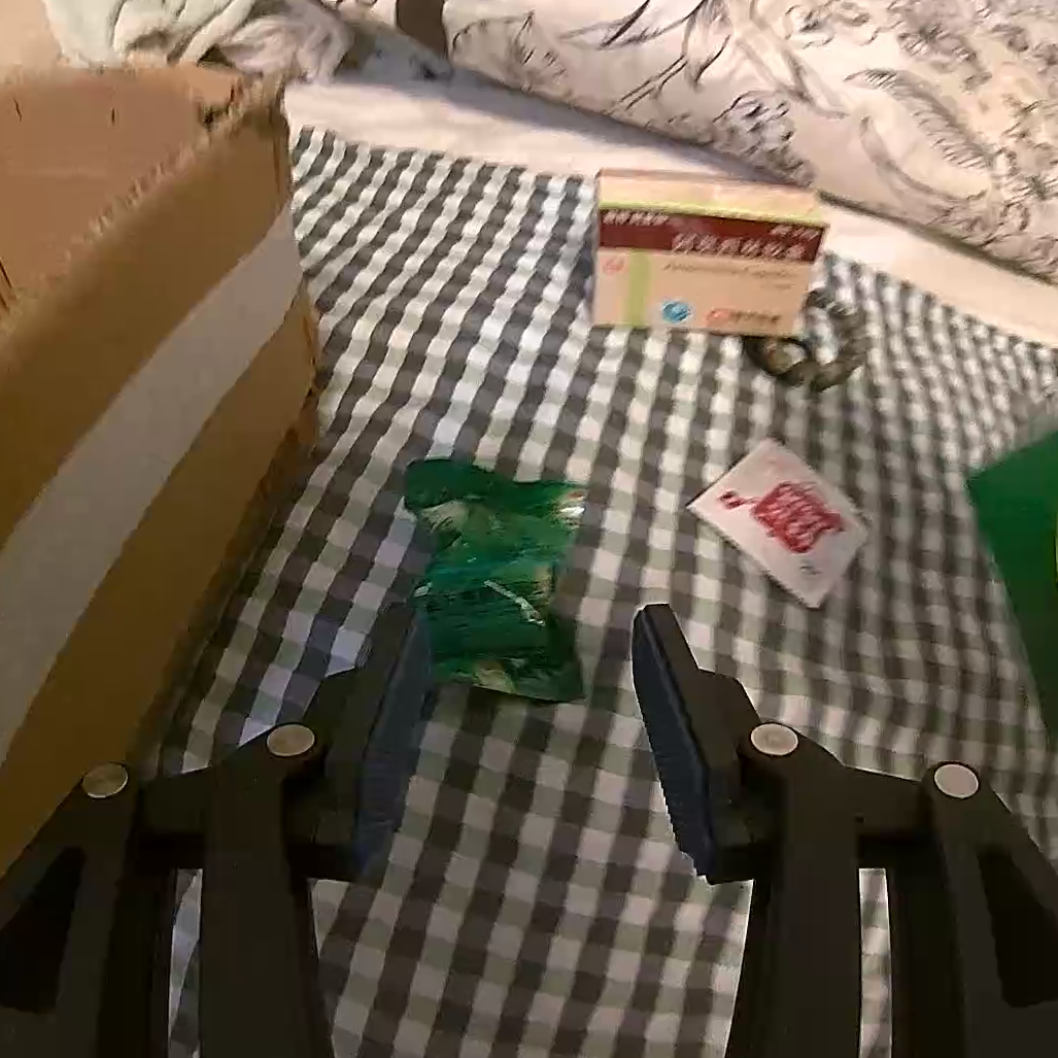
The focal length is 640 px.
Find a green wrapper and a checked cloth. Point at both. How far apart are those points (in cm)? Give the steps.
Green wrapper: pixel (500, 579), depth: about 19.1 cm
Checked cloth: pixel (550, 888), depth: about 16.0 cm
Gap in the image plane: about 9.4 cm
Depth gap = 19.1 - 16.0 = 3.1 cm
Straight-line distance = sqrt(gap in the image plane^2 + depth gap^2) = sqrt(9.4^2 + 3.1^2) = 9.9 cm
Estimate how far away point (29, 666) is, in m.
0.096
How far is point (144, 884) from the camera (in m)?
0.054
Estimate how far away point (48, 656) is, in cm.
10.2
